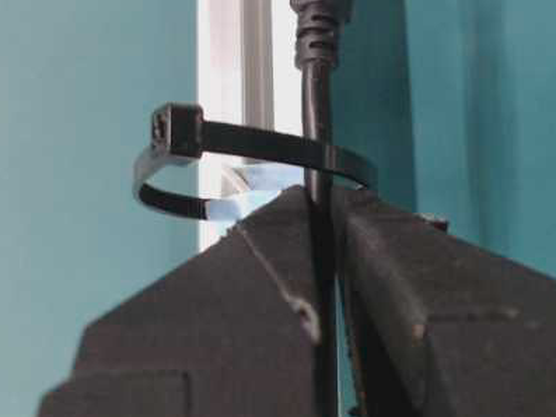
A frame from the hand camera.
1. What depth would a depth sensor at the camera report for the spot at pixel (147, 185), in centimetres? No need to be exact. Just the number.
17
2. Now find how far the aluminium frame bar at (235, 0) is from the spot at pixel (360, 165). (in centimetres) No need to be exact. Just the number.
7
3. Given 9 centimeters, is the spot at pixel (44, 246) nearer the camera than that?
Nope
